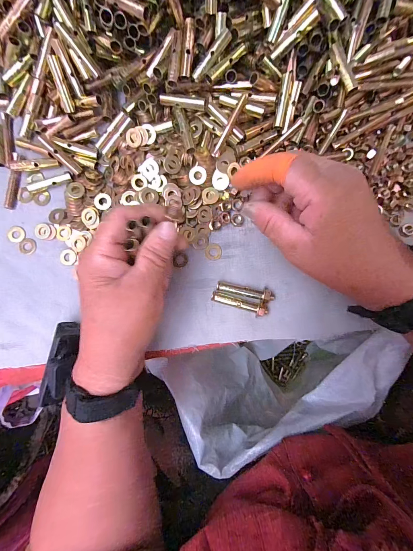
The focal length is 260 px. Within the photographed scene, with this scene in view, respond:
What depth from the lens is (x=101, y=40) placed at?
0.250 metres

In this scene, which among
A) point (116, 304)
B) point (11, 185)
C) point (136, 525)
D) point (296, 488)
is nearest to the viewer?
point (116, 304)

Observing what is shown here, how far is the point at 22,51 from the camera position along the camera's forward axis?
0.835 ft

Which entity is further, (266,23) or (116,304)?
(266,23)

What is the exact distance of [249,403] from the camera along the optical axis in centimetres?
49.8

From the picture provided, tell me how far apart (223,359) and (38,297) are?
303 millimetres

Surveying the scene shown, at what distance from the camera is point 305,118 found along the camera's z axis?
250 mm

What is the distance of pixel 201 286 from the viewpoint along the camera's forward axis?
0.869 feet

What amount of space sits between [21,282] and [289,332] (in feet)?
0.881

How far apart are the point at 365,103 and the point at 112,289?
0.293 m

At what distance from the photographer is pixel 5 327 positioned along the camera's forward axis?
25.9 cm

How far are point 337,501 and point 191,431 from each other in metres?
0.161

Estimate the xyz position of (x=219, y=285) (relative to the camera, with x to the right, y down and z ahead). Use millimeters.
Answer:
(13, 10, 259)

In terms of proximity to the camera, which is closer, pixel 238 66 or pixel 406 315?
pixel 406 315

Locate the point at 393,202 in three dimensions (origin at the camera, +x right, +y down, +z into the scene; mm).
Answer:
(183, -71, 255)

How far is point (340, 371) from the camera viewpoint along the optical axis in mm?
323

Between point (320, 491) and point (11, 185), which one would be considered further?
point (11, 185)

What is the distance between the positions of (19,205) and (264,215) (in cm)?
24.8

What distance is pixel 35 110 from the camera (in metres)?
0.271

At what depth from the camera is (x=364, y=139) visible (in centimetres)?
25.8

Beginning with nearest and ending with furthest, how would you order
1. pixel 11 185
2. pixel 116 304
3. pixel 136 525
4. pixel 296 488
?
pixel 116 304 → pixel 136 525 → pixel 296 488 → pixel 11 185

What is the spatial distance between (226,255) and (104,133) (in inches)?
6.89

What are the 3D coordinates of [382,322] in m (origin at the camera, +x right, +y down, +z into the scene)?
(0.130, 0.035, 0.191)
